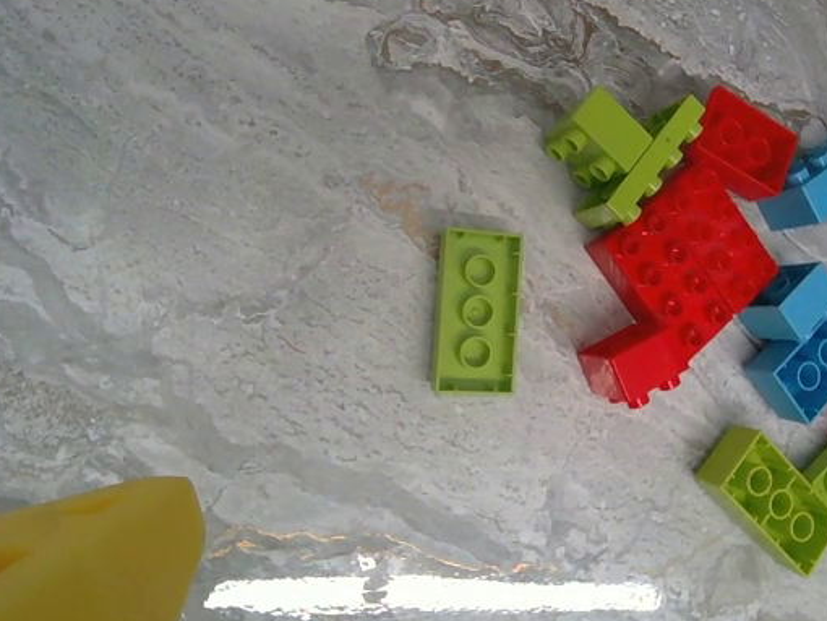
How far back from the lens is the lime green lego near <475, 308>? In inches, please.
9.9
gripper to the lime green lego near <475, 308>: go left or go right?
left
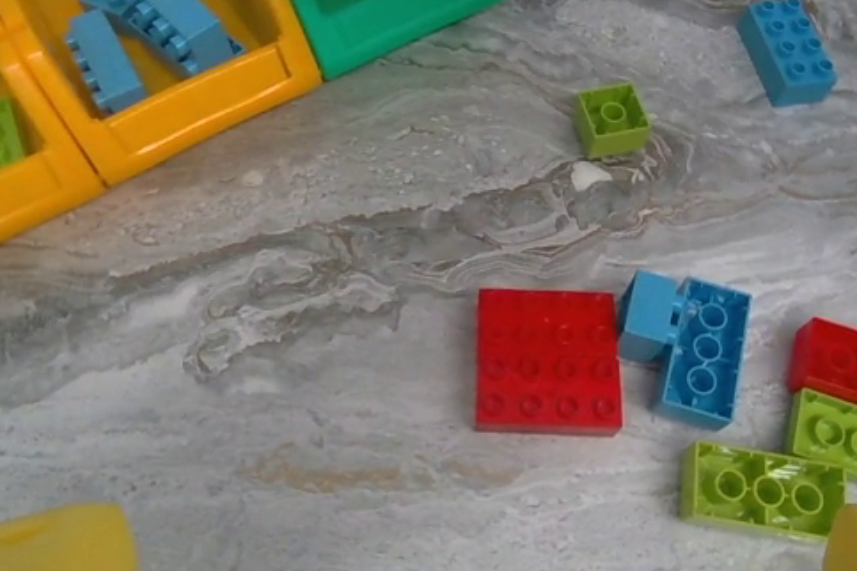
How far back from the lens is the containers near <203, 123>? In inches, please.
13.6
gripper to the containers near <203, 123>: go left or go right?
left
